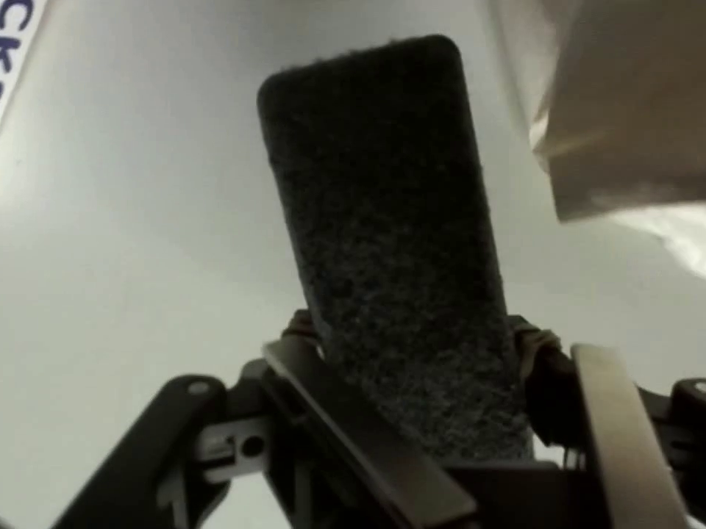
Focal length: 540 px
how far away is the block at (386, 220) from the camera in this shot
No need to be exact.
13 cm
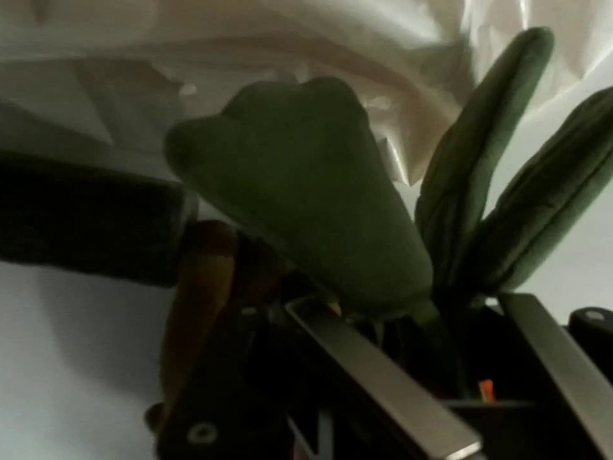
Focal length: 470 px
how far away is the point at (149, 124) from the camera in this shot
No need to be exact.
24 cm
